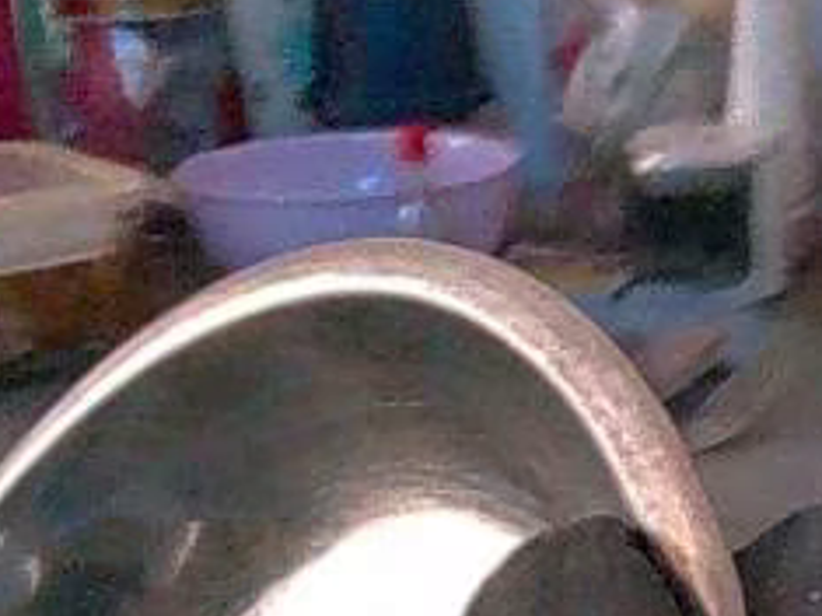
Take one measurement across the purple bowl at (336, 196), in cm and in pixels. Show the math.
True size ≈ 12.9 cm
Edge pixels: (188, 207), (520, 183)
Apparent size = √((520 − 188)² + (207 − 183)²) = 333 px
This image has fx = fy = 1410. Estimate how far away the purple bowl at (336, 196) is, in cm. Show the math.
Distance from the camera = focal length × true size / apparent size = 1410 × 12.9 / 333 = 54.6 cm
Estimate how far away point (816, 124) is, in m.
0.623
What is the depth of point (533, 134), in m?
0.631
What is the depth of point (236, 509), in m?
0.172
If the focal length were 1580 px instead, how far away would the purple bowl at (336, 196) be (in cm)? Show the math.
Distance from the camera = focal length × true size / apparent size = 1580 × 12.9 / 333 = 61.2 cm
